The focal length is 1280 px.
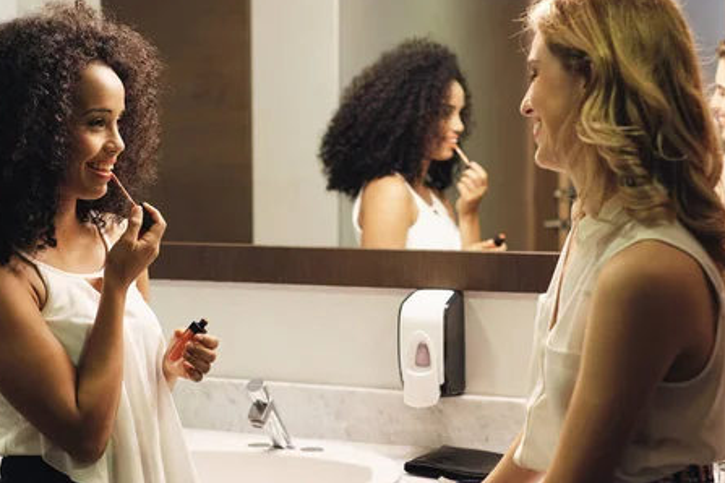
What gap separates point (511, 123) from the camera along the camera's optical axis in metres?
2.26

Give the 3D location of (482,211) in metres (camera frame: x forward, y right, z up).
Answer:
(2.24, 0.21, 0.05)

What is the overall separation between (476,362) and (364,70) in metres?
0.60

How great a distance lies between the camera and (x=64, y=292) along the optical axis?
159 cm

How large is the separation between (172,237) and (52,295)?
2.88ft

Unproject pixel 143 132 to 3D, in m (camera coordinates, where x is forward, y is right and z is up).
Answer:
(1.81, -0.31, 0.16)

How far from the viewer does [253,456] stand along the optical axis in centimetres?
217

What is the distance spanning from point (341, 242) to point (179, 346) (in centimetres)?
68

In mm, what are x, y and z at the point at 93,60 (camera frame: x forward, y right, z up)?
(1662, -350, 235)

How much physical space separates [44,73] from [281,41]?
38.0 inches

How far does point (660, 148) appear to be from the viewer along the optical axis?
127cm

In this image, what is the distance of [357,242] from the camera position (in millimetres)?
2339

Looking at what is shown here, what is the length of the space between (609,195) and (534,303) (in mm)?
822

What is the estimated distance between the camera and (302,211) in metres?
2.42

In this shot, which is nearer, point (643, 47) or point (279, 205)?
point (643, 47)

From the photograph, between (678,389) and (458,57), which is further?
(458,57)

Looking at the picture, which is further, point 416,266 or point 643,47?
point 416,266

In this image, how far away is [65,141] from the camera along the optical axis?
1.59 metres

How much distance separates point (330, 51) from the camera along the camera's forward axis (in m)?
2.47

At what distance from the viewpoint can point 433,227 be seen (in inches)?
89.4

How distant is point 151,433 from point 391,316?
686mm
